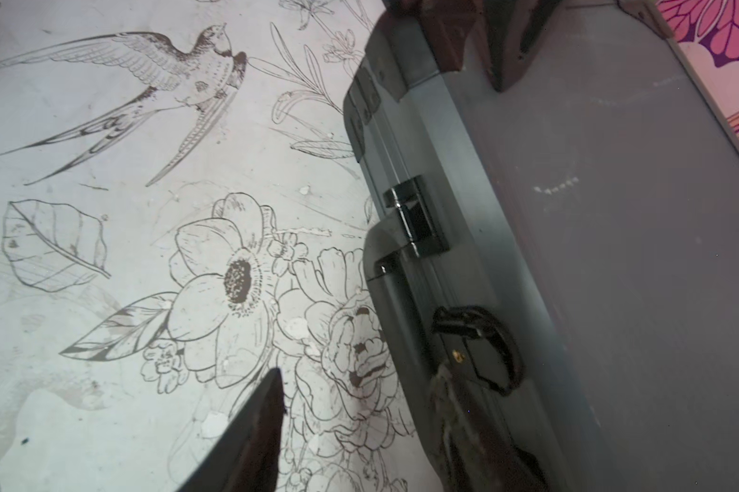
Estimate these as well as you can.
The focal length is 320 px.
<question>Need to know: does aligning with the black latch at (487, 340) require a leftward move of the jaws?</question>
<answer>No.</answer>
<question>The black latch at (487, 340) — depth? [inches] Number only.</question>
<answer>5.0</answer>
